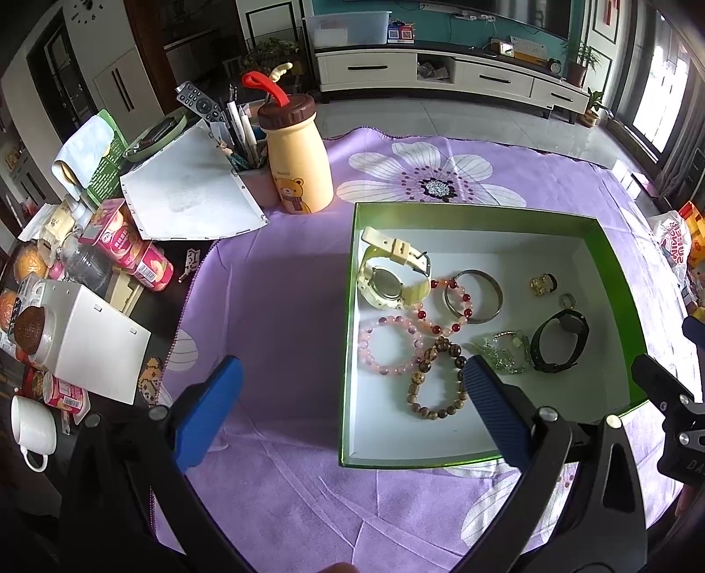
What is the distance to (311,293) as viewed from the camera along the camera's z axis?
26.9 centimetres

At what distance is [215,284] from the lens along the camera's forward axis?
28.3 centimetres

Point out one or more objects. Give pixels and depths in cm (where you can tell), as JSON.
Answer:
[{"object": "pale pink bead bracelet", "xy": [390, 348]}, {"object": "brown bead bracelet", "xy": [436, 384]}, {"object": "white mug", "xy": [30, 426]}, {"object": "red-and-pink bead bracelet", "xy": [443, 304]}, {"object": "cream watch", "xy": [390, 276], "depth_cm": 24.7}]

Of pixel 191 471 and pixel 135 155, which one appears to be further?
pixel 135 155

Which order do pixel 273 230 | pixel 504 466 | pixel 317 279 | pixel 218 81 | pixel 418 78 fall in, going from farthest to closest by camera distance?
pixel 218 81 > pixel 418 78 > pixel 273 230 > pixel 317 279 > pixel 504 466

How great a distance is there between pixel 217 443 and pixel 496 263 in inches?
13.25

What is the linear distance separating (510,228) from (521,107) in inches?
76.74

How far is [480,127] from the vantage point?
125.2cm

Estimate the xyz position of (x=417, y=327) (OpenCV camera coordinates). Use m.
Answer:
(0.059, 0.044, 0.239)

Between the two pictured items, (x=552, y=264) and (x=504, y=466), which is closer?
(x=504, y=466)

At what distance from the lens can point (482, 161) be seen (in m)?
0.372

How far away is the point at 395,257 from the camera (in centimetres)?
20.6

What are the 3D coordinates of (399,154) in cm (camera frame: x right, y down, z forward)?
(7.3, -19.3, 38.4)

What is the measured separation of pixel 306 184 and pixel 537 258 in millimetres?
283

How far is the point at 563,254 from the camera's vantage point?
0.258 metres

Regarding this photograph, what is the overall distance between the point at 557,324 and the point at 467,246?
132 mm

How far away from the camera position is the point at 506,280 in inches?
10.05

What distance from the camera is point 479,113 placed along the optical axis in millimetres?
1347
